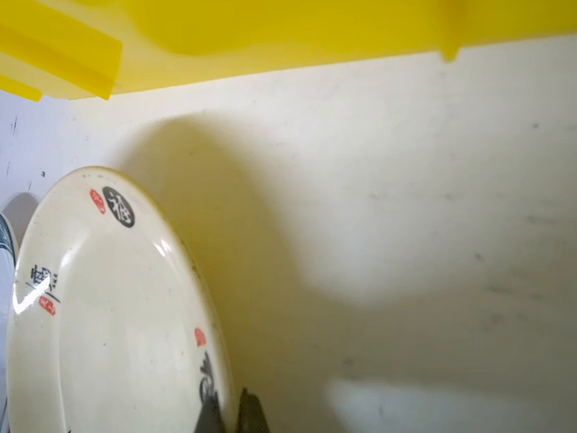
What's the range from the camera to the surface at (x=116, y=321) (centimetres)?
That's 14.0 centimetres.
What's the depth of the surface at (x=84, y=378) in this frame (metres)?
That's 0.150 metres.
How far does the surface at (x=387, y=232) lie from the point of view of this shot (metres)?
Maybe 0.094 metres.
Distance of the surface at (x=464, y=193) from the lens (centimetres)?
8.6 centimetres from the camera.
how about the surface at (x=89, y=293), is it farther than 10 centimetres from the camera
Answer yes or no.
yes
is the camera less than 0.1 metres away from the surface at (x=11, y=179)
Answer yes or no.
no
